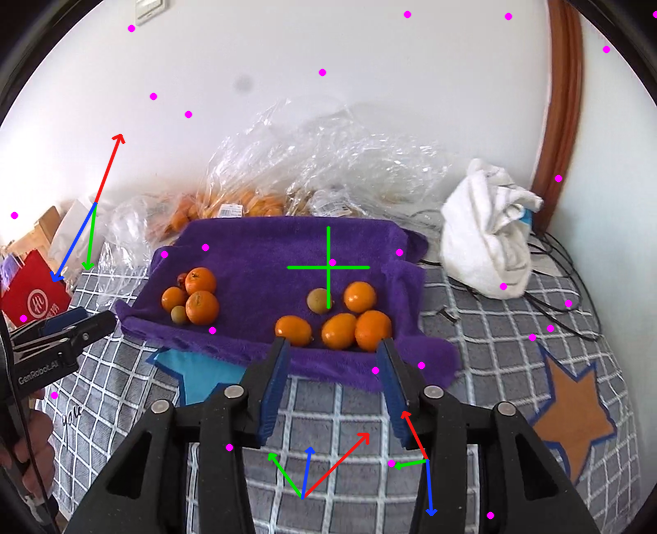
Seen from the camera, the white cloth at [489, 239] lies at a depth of 256 millimeters.
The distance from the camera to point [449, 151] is 407 millimeters.
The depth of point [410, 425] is 66 millimeters.
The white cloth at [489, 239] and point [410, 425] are 266 millimeters apart.
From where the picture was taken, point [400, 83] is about 328 millimeters away.
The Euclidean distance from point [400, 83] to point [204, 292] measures 445 millimeters.
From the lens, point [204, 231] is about 369 millimeters away.
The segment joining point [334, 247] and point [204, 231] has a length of 212 millimeters.
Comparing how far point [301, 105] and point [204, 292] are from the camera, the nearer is point [204, 292].
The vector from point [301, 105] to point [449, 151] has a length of 287 millimeters.
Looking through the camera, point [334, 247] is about 355 millimeters away.
